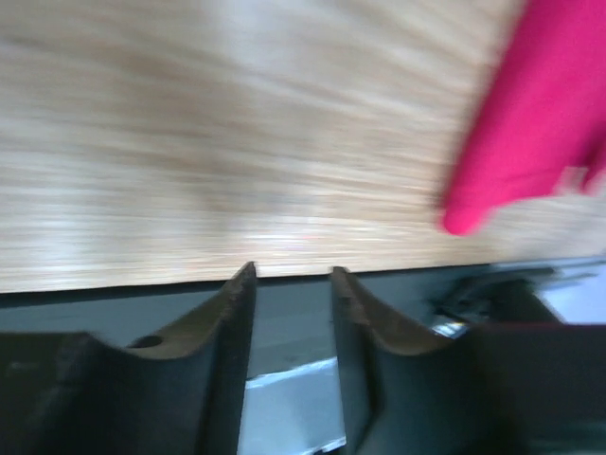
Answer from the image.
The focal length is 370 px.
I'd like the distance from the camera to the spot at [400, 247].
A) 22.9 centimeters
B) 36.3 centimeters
A
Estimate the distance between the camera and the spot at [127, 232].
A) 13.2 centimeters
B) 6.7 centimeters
A
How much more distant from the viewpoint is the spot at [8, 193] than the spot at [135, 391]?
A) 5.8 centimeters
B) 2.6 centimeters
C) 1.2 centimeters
A
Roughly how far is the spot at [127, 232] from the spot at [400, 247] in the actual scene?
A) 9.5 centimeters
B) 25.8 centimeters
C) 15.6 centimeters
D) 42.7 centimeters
C
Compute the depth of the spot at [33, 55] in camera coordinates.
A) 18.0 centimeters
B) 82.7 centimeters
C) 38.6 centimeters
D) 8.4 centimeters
D
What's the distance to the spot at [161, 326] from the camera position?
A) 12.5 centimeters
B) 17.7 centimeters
B
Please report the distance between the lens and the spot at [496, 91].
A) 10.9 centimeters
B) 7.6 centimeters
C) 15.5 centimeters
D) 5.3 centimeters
C
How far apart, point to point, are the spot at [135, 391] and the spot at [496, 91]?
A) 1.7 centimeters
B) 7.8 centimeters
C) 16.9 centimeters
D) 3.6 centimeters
C
